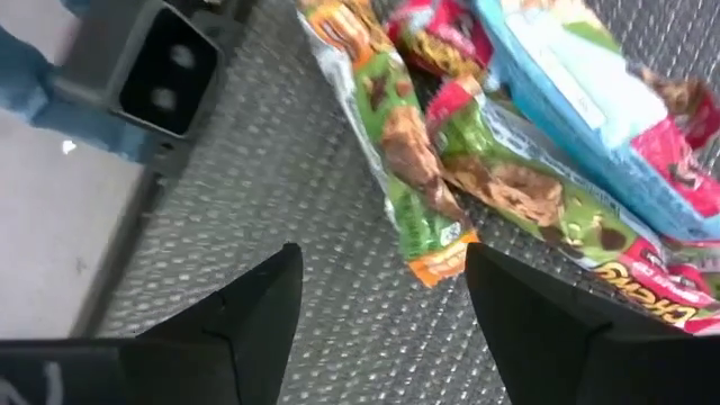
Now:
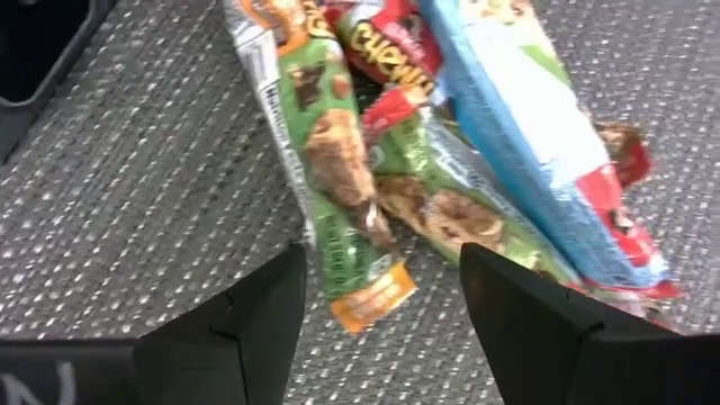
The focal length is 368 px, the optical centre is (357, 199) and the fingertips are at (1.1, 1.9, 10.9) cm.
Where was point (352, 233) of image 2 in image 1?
[423, 206]
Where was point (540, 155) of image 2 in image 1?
[591, 122]
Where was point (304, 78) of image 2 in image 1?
[374, 85]
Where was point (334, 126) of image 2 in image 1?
[401, 121]
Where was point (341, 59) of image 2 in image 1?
[402, 65]
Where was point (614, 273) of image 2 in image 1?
[687, 227]
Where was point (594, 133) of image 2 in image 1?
[649, 93]
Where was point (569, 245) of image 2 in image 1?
[635, 203]
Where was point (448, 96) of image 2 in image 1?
[501, 80]
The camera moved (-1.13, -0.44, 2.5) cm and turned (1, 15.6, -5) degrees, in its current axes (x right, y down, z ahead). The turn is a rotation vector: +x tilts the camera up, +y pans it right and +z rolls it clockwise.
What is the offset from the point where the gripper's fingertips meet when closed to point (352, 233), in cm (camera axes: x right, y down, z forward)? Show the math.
In image 1: (423, 206)
Lens distortion: small
Corrected for the turn = (423, 206) rotated by (-1, -15.6, 5) degrees = (321, 214)
Shift in x = 321 - 352 = -31 px
Pixels from centre = 321 - 357 = -36 px
Depth = (focal length * move right - pixels from centre * move ahead) / shift = (368 * (-1.13) - (-36) * 2.5) / (-31) = (-415.84 - (-90)) / (-31) = -325.84 / (-31) = 10.5 cm
Right of the camera = (x - centre x) * depth / focal length = (352 - 357) * 10.5 / 368 = -0.1 cm
Down from the camera = (y - centre y) * depth / focal length = (233 - 199) * 10.5 / 368 = 1.0 cm
Offset = (right, down, depth) - fingertips = (-0.1, 1.0, 10.5) - (1.1, 1.9, 10.9) = (-1.2, -0.9, -0.4) cm
Would closing now pinch that exact spot? yes
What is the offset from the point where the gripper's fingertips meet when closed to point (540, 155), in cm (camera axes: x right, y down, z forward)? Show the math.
In image 1: (591, 122)
Lens distortion: small
Corrected for the turn = (591, 122) rotated by (-1, -15.6, 5) degrees = (473, 152)
Shift in x = 473 - 540 = -67 px
Pixels from centre = 473 - 357 = 116 px
Depth = (focal length * move right - pixels from centre * move ahead) / shift = (368 * (-1.13) - 116 * 2.5) / (-67) = (-415.84 - 290) / (-67) = -705.84 / (-67) = 10.5 cm
Right of the camera = (x - centre x) * depth / focal length = (540 - 357) * 10.5 / 368 = 5.2 cm
Down from the camera = (y - centre y) * depth / focal length = (155 - 199) * 10.5 / 368 = -1.3 cm
Offset = (right, down, depth) - fingertips = (5.2, -1.3, 10.5) - (1.1, 1.9, 10.9) = (4.1, -3.2, -0.4) cm
Would closing now pinch that exact spot? no
